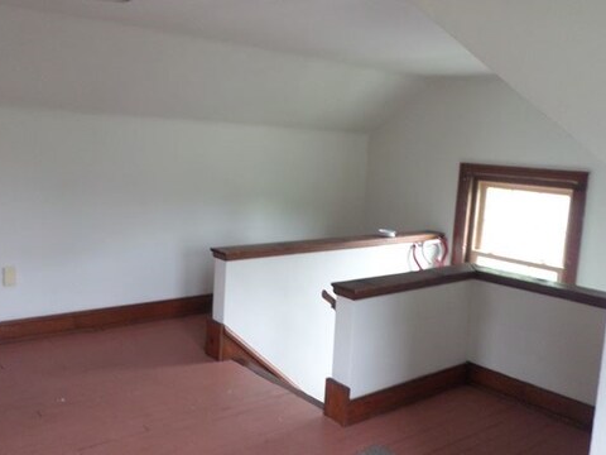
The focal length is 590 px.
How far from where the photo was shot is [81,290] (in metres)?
4.32

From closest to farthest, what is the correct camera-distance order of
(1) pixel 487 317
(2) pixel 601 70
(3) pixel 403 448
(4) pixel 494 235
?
(2) pixel 601 70
(3) pixel 403 448
(1) pixel 487 317
(4) pixel 494 235

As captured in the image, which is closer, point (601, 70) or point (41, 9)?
point (601, 70)

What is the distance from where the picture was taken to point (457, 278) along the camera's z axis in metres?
3.62

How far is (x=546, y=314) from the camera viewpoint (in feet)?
11.2

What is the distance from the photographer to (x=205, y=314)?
16.2 feet

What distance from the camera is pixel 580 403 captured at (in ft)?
10.8

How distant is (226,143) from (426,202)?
6.59ft

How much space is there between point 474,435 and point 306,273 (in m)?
1.73

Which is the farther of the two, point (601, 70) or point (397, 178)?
point (397, 178)

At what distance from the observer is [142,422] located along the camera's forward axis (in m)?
3.00

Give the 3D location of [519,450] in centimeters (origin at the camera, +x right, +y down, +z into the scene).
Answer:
(107, 110, 297)

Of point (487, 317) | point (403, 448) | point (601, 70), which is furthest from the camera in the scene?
point (487, 317)

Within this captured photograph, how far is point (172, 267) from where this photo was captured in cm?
479

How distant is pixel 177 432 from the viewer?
115 inches

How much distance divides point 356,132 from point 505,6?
4169mm

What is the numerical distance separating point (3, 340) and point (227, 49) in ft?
8.25

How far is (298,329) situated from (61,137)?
2.19 metres

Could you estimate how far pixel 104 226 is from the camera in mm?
4396

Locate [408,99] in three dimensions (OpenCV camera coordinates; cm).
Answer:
(100, -122, 568)

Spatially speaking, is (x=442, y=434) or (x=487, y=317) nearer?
(x=442, y=434)

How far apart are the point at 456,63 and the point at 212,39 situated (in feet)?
6.10

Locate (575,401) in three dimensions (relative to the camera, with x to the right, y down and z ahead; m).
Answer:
(1.49, 0.95, 3.30)
